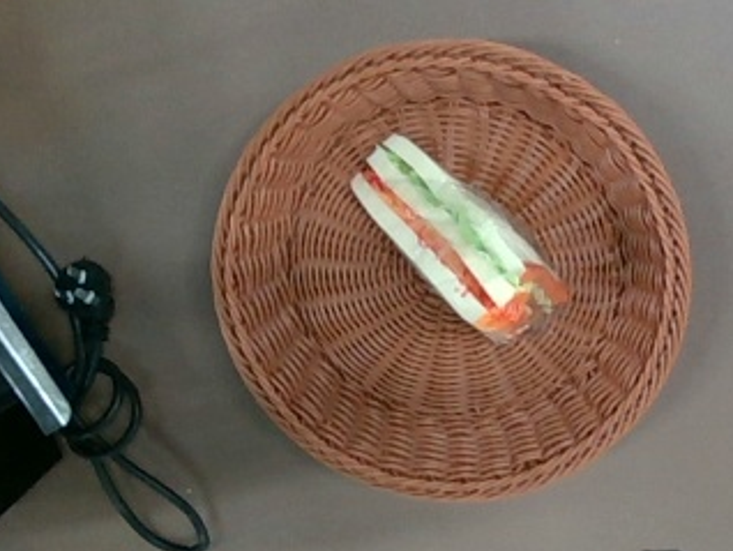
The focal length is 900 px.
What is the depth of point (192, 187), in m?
0.592
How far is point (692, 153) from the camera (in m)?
0.575
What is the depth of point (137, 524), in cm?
65.4
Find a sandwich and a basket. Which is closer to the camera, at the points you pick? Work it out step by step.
Sandwich: pixel (452, 238), depth ≈ 50.5 cm
Basket: pixel (280, 300), depth ≈ 58.3 cm
Comparison: 50.5 < 58.3
Closer to the camera: sandwich
